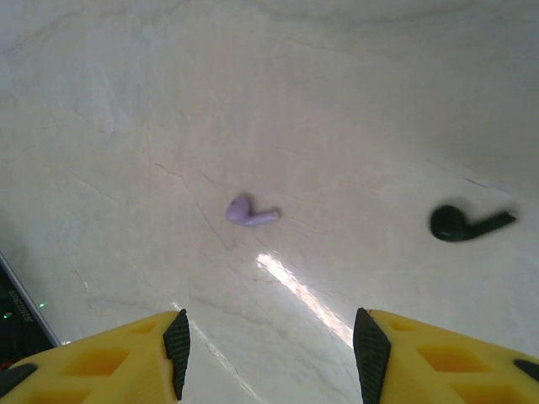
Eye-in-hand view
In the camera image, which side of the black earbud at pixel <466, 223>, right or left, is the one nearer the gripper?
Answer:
Left.
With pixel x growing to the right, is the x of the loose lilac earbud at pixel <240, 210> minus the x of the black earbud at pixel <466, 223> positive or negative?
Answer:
Negative.
